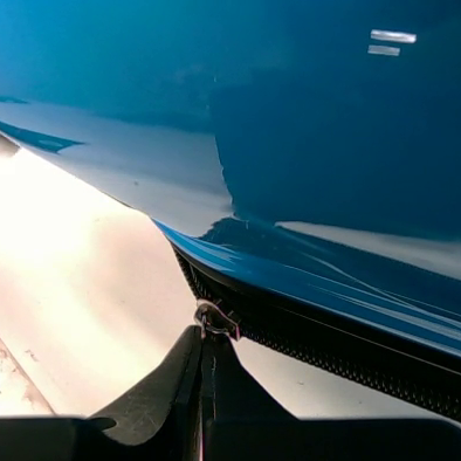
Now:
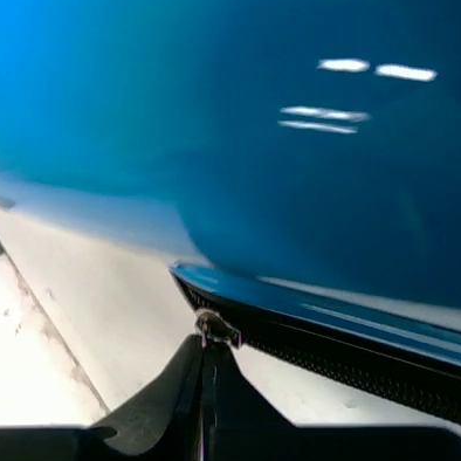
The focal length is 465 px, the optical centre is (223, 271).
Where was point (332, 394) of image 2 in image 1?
hidden
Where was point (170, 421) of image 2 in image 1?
on the gripper
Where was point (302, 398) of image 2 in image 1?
hidden
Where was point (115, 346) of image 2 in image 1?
hidden
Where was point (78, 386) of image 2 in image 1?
hidden
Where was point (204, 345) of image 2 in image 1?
on the gripper
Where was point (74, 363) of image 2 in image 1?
hidden
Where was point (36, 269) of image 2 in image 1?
[15, 329]
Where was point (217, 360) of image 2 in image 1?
on the gripper
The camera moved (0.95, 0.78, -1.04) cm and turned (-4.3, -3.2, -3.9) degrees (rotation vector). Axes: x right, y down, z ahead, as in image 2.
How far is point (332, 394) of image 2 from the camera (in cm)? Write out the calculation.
Same point in image 1: hidden, so can't triangulate
Depth by eye ≈ 22.8 cm
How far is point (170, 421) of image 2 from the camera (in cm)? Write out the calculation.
Same point in image 1: it moves with the camera, so can't triangulate
Depth by eye ≈ 7.3 cm
